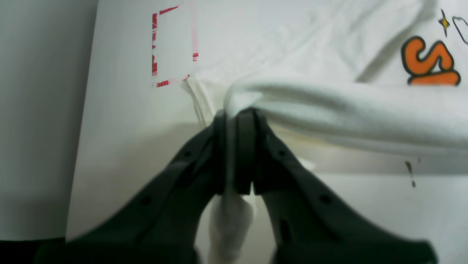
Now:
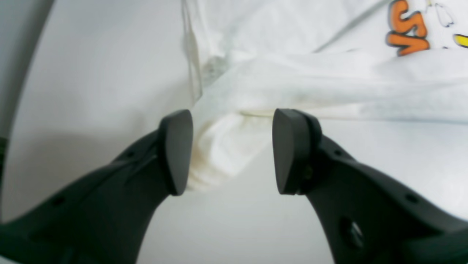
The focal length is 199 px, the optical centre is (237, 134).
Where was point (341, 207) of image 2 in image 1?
on the gripper
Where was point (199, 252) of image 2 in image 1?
out of view
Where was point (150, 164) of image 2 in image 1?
on the gripper
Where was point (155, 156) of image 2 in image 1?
on the gripper
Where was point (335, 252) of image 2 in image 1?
on the gripper
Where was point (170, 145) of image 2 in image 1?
on the gripper
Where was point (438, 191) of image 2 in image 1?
out of view
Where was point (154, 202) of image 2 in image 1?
on the gripper
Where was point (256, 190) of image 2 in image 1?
out of view
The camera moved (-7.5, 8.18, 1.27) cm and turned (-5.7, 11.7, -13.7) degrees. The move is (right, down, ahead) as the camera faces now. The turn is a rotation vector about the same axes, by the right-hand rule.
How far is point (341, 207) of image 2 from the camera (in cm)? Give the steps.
In image 1: it moves with the camera, so can't triangulate
Estimated depth ≈ 7.2 cm
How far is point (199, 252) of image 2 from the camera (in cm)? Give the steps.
In image 1: out of view, so can't triangulate
Estimated depth ≈ 18.8 cm
